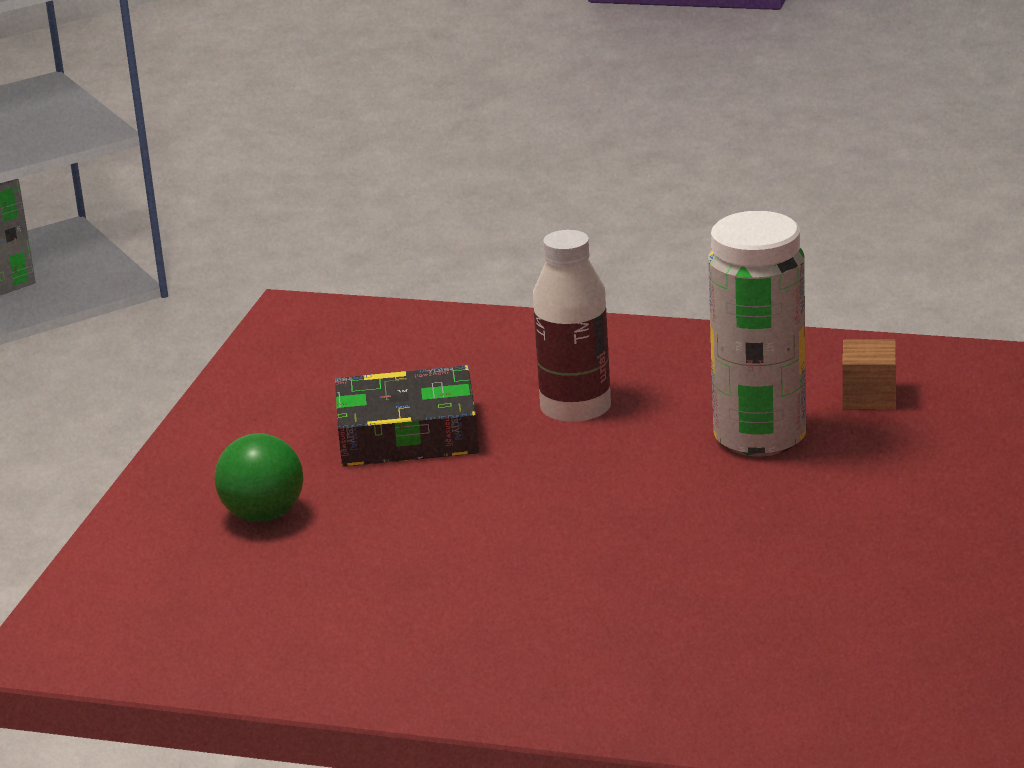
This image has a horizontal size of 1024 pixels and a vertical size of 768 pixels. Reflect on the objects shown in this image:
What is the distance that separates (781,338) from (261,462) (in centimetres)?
34.0

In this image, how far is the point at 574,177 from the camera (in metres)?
3.920

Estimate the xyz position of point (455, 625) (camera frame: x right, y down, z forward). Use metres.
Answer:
(-0.034, 0.145, 1.595)

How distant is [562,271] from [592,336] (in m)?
0.050

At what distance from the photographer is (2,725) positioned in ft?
5.181

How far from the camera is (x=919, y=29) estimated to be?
14.298 ft

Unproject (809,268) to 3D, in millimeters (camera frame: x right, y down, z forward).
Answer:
(402, -156, 3604)

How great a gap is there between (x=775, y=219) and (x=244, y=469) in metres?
0.374

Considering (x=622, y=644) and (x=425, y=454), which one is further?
(x=425, y=454)

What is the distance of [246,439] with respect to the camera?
1697mm

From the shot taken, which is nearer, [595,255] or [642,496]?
[642,496]

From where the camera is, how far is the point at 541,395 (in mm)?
1816

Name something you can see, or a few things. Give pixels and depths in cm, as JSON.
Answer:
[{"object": "jar", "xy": [757, 333], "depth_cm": 170.0}, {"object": "ball", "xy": [258, 477], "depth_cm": 168.1}]

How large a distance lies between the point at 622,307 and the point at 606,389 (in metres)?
1.731

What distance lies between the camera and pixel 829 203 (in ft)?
12.415

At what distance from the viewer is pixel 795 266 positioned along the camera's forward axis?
169.0 cm

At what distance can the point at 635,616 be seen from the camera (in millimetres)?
1592

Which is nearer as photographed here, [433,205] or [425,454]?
[425,454]
